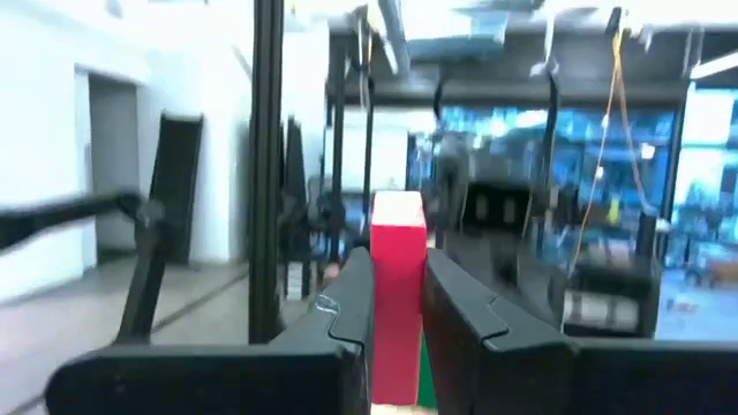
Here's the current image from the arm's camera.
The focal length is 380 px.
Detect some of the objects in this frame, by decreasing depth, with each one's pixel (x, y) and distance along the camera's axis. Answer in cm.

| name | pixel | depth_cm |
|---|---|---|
| black panel | [173, 181] | 415.6 |
| black panel | [299, 248] | 192.5 |
| black metal frame | [264, 309] | 59.4 |

